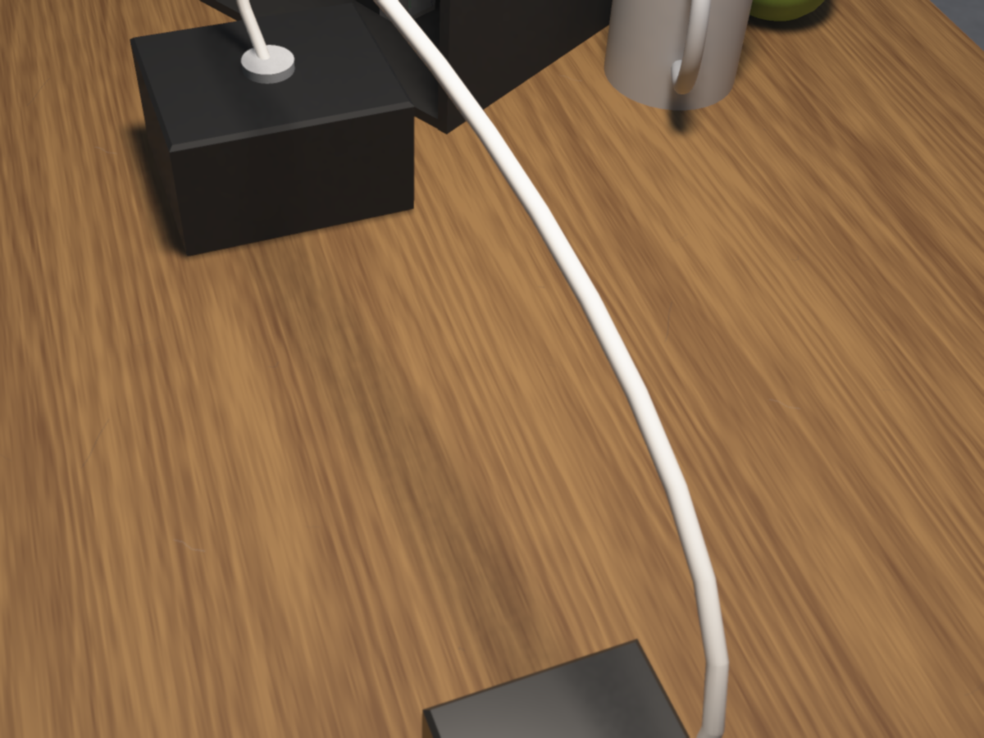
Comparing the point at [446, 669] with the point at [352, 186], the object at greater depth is the point at [352, 186].
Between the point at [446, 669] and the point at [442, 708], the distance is 2.4 inches.
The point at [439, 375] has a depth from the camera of 21.8 inches.
